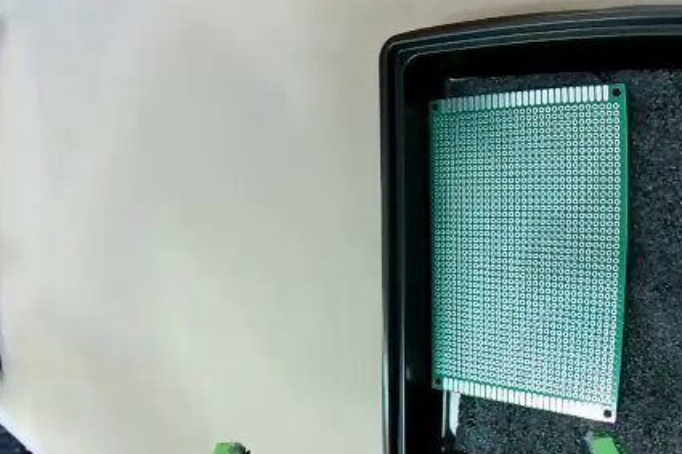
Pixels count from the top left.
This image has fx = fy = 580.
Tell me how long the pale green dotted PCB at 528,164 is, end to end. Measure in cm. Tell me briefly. 12.0 centimeters end to end.
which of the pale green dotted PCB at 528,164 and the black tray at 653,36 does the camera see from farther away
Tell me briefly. The pale green dotted PCB.
